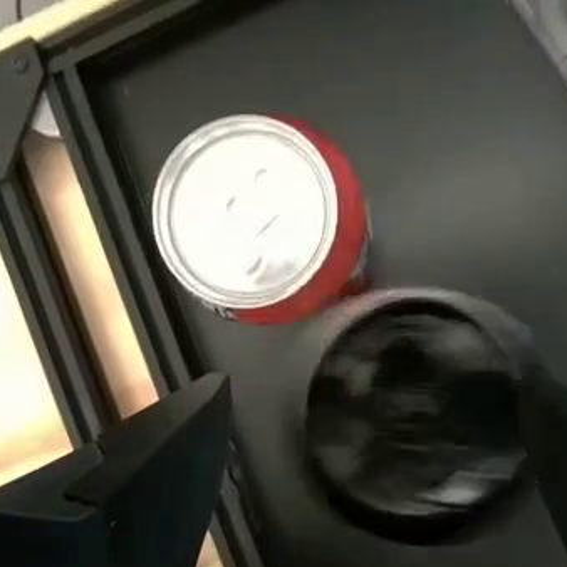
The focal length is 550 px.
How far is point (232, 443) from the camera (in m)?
0.286
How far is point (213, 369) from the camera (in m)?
0.288
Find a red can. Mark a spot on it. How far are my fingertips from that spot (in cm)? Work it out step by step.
Where the fingertips would meet: pixel (375, 401), depth ≈ 11.0 cm
Red can: pixel (262, 213), depth ≈ 15.4 cm
Forward = object depth − fingertip depth = 15.4 − 11.0 = 4.4 cm
Right of the fingertips ≈ -2.8 cm
Down from the fingertips ≈ -4.5 cm
Straight-line distance = √(forward² + right² + down²) = √(4.4² + (-2.8)² + (-4.5)²) = 6.9 cm
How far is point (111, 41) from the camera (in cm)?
27.6
